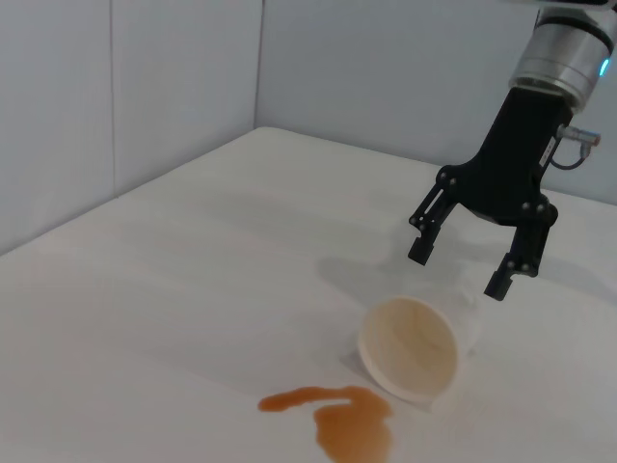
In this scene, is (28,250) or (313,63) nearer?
(28,250)

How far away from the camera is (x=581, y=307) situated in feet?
1.84

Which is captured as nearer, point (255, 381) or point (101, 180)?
point (255, 381)

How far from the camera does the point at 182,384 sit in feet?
1.26

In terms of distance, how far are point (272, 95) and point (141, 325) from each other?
0.58 metres

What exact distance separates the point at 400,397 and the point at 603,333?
9.17 inches

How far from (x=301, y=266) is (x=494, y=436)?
232 mm

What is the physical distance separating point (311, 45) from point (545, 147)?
537 millimetres

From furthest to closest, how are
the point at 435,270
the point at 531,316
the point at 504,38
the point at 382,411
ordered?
1. the point at 504,38
2. the point at 435,270
3. the point at 531,316
4. the point at 382,411

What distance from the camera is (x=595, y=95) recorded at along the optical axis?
79.3 cm

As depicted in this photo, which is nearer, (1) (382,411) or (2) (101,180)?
(1) (382,411)

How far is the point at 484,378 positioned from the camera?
438 mm

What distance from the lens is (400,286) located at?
545 millimetres

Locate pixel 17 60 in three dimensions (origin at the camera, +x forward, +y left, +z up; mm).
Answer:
(461, 221, 135)

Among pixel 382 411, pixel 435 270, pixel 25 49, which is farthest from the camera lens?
pixel 435 270

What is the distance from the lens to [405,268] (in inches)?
22.76

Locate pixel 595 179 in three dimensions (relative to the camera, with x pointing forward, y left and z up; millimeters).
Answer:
(836, -413, 76)

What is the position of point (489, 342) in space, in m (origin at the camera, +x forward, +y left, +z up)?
(0.482, -0.152, -0.089)

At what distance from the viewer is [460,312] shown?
20.43 inches

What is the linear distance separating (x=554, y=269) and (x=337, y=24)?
465mm

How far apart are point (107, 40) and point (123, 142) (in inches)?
4.28

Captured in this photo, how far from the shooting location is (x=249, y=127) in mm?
948

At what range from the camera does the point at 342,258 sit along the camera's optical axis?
1.905 feet
